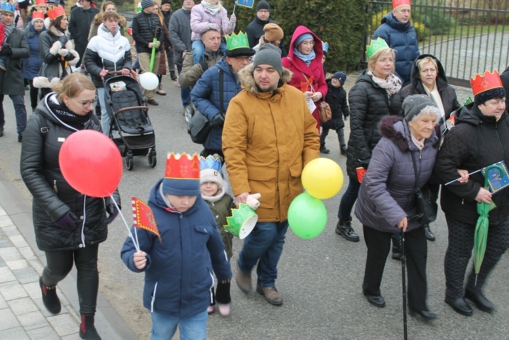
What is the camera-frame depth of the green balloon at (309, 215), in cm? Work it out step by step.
Edges: (306, 191), (306, 239)
Physical size across the view ≈ 35.0 cm
Apparent size = 239 - 191 = 48 px
Focal length ≈ 610 px
Distance = focal length · physical size / apparent size = 610 · 35.0 / 48 = 444.8 cm
